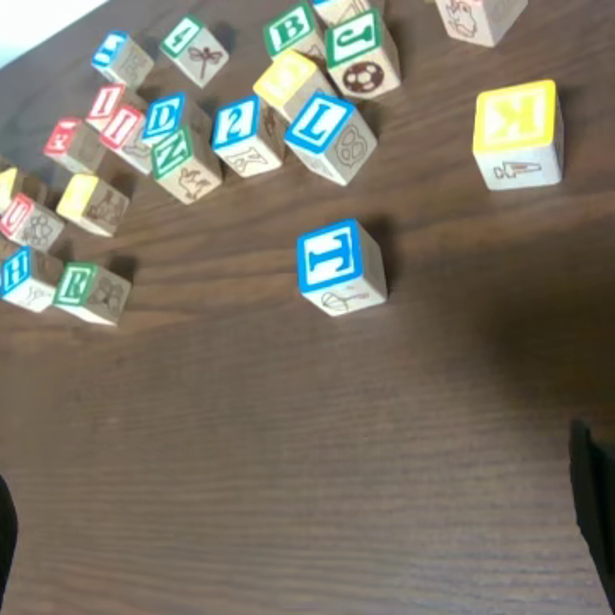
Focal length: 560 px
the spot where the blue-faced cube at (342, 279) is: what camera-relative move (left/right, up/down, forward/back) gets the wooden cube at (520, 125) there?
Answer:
Left by 6.8 centimeters / down by 6.0 centimeters / forward by 1.8 centimeters
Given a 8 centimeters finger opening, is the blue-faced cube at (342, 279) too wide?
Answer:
No
